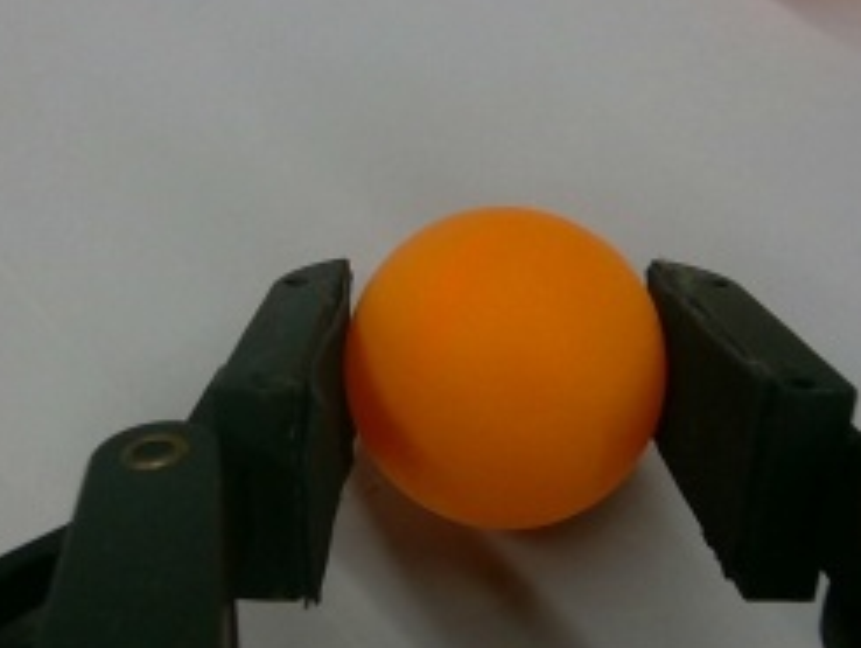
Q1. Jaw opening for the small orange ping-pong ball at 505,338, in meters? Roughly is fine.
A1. Something like 0.03 meters.

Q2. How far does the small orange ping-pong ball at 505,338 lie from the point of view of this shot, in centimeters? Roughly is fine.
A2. The camera is 7 centimeters from the small orange ping-pong ball at 505,338.

